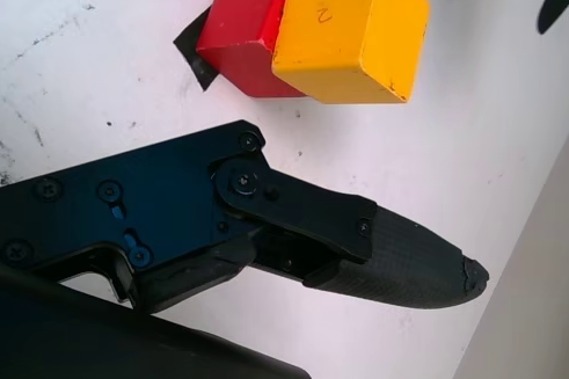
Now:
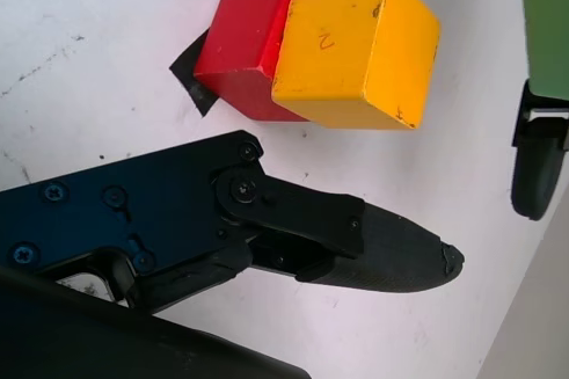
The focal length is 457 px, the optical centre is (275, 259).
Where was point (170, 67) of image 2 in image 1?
[174, 41]
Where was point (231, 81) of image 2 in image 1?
[232, 56]
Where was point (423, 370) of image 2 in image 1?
[409, 353]
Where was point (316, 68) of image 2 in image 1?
[315, 40]
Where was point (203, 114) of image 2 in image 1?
[204, 88]
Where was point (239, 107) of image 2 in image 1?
[238, 83]
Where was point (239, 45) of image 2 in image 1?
[241, 20]
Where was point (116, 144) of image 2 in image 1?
[122, 113]
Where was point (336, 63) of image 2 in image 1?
[334, 35]
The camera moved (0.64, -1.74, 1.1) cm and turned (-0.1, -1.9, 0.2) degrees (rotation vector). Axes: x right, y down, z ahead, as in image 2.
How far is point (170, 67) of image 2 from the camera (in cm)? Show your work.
In image 1: (174, 41)
Lens distortion: small
Without the rotation = (174, 41) rotated by (0.1, 1.9, -0.2) degrees = (189, 42)
Disparity in y = 42 − 67 = -25 px
Pixels from centre = 42 − 259 = -217 px
Depth = (focal length × move down − pixels from centre × move ahead) / disparity = (457 × (-1.74) − (-217) × 1.1) / (-25) = (-795.18 − (-238.7)) / (-25) = -556.48 / (-25) = 22.3 cm
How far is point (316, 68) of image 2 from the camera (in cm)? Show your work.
In image 1: (315, 40)
Lens distortion: small
Without the rotation = (315, 40) rotated by (0.1, 1.9, -0.2) degrees = (330, 38)
Disparity in y = 38 − 68 = -30 px
Pixels from centre = 38 − 259 = -221 px
Depth = (focal length × move down − pixels from centre × move ahead) / disparity = (457 × (-1.74) − (-221) × 1.1) / (-30) = (-795.18 − (-243.1)) / (-30) = -552.08 / (-30) = 18.4 cm
